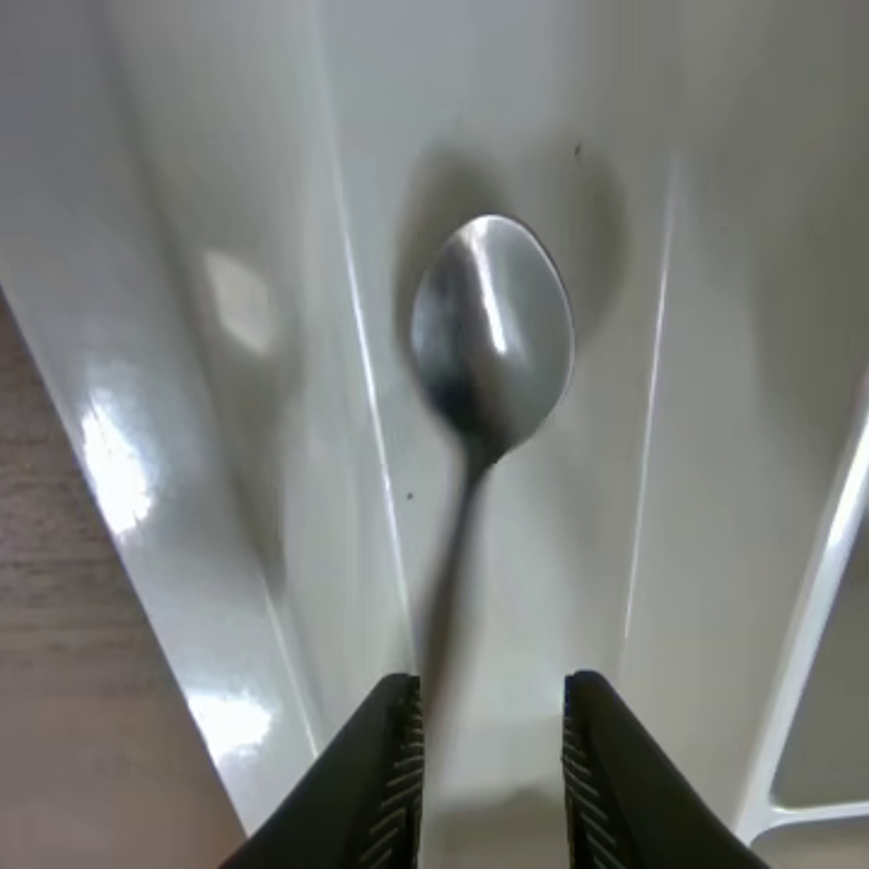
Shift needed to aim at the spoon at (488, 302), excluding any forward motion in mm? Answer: 1 mm to the left, 35 mm up
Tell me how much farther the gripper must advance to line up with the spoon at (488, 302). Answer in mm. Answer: 56 mm
